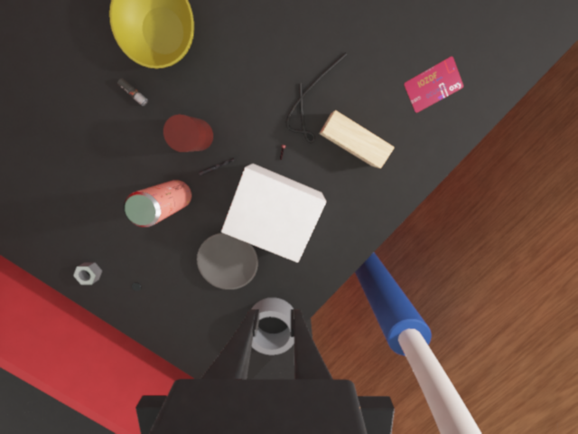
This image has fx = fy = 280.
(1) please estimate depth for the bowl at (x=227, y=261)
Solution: It's roughly 21.9 in from the lens.
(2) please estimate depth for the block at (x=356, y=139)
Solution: It's roughly 17.5 in from the lens.
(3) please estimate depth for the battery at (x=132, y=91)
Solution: It's roughly 18.5 in from the lens.
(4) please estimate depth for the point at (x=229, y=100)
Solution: It's roughly 19.0 in from the lens.
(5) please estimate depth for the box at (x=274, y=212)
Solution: It's roughly 17.6 in from the lens.
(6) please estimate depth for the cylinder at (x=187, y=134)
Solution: It's roughly 16.8 in from the lens.
